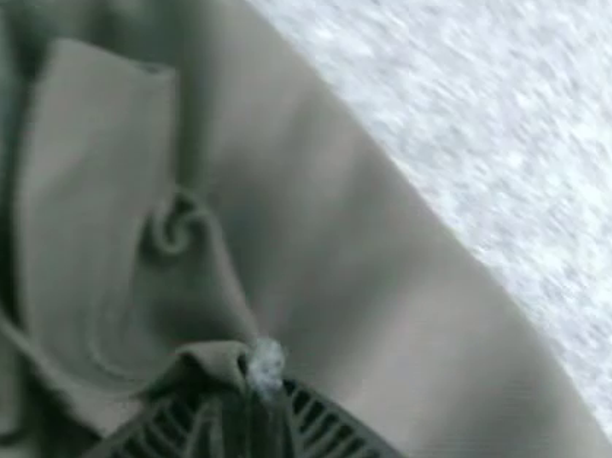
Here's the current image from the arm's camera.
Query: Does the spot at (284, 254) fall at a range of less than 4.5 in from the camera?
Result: No
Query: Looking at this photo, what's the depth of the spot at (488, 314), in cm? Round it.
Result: Looks like 17 cm.
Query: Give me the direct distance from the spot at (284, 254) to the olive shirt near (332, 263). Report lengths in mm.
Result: approx 12 mm
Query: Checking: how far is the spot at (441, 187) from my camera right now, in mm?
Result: Close to 204 mm.
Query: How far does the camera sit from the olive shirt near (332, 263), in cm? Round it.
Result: 16 cm.
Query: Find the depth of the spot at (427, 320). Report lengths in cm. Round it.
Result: I'd estimate 17 cm.
